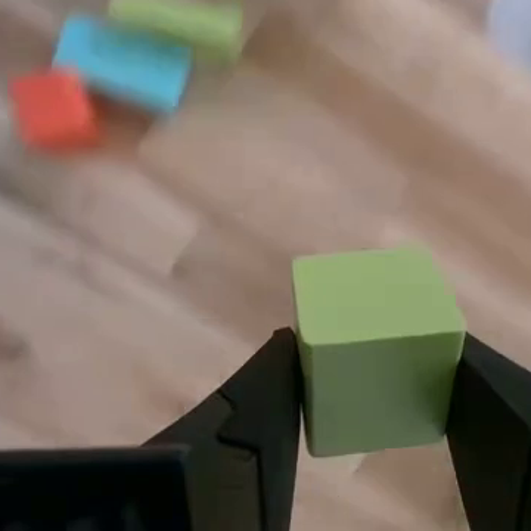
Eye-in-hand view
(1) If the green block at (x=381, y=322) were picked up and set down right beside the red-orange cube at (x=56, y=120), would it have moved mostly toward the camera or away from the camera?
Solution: away from the camera
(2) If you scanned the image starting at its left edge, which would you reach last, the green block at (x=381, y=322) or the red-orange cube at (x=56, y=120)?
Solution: the green block
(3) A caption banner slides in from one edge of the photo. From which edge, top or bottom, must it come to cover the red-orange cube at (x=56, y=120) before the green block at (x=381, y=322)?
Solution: top
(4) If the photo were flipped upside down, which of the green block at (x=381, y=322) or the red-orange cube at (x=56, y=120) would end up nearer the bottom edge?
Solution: the red-orange cube
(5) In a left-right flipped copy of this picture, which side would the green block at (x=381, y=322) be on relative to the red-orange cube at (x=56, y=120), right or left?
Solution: left
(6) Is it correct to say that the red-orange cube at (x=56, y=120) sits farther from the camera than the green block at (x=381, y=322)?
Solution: yes
